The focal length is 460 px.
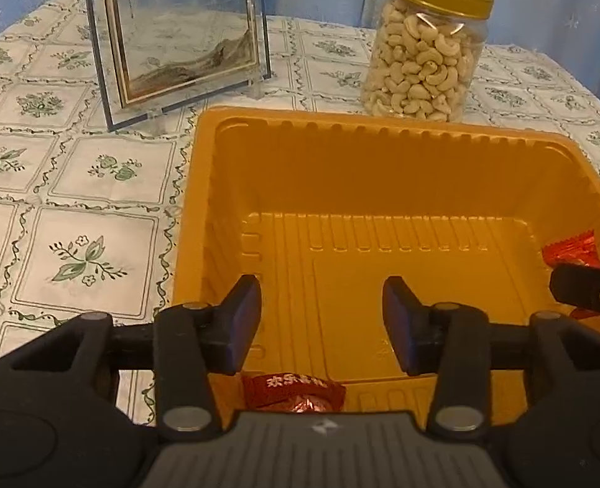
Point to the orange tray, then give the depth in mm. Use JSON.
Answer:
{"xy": [572, 165], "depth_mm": 288}

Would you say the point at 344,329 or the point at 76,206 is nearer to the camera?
the point at 344,329

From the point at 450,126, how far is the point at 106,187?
23.9 centimetres

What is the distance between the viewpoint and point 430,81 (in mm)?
365

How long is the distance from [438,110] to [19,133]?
14.42 inches

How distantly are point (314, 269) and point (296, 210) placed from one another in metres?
0.047

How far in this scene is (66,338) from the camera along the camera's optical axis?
8.8 cm

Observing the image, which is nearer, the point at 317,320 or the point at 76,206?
the point at 317,320

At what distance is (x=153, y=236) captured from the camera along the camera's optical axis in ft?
0.916

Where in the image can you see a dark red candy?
[293,393]

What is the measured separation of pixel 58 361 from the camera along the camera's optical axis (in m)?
0.084

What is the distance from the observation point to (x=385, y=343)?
0.822 ft

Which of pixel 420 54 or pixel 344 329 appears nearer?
pixel 344 329

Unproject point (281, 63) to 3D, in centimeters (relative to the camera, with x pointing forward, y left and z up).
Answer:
(46.9, 2.1, 19.1)

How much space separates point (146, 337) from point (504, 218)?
30.1 centimetres

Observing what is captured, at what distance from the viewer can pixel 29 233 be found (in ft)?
0.863

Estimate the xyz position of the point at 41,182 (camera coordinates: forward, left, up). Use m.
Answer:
(0.293, 0.185, 0.037)

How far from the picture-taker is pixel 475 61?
36.8cm

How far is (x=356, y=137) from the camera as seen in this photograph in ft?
0.918
